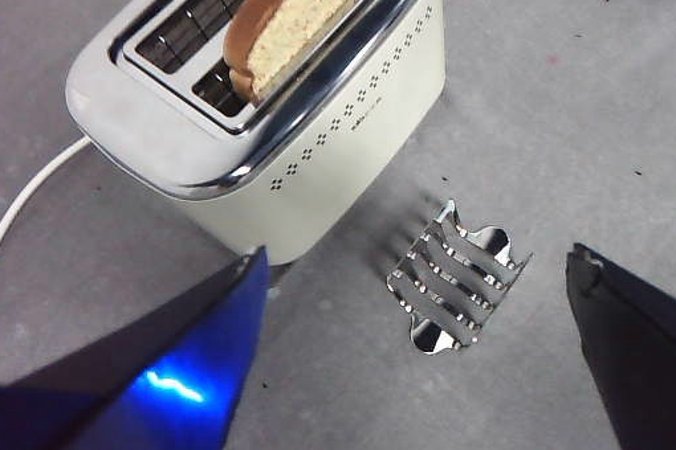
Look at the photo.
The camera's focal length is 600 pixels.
**If the toaster were slid left in the camera's view with the gripper held still, would the two get closer?**
no

**In the camera image, if the gripper moves a little to the right, is it moving away from or toward the toaster?**
away from

